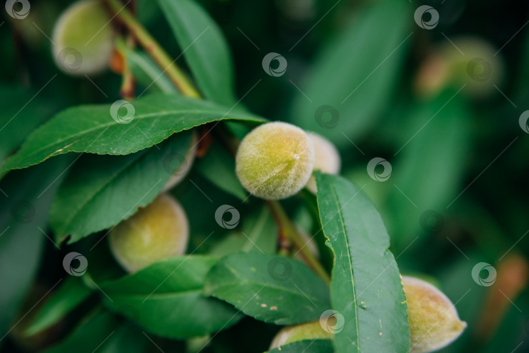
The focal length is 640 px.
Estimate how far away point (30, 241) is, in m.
0.242
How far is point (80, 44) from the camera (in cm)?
24.8
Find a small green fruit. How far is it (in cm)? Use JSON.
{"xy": [151, 235], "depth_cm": 21.3}
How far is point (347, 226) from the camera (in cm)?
19.3
